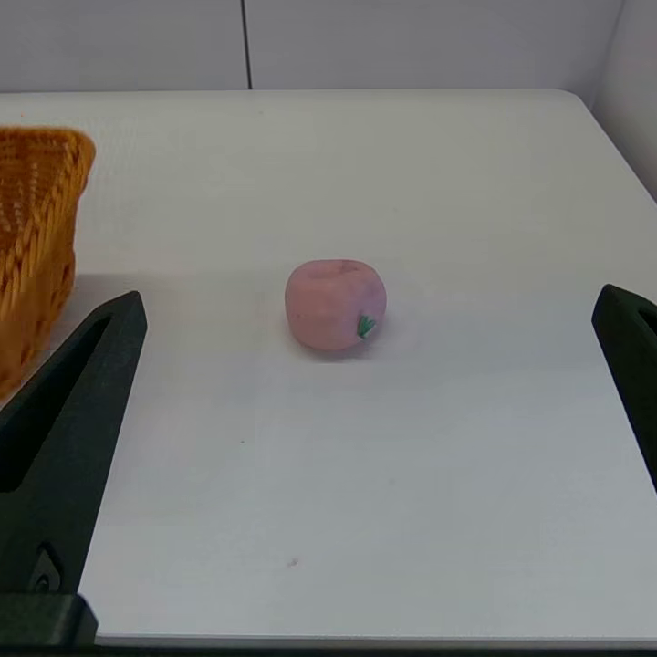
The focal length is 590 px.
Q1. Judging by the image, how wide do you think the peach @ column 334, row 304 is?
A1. 6.4 centimetres

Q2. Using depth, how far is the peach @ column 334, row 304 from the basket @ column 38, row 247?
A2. 17.2 centimetres

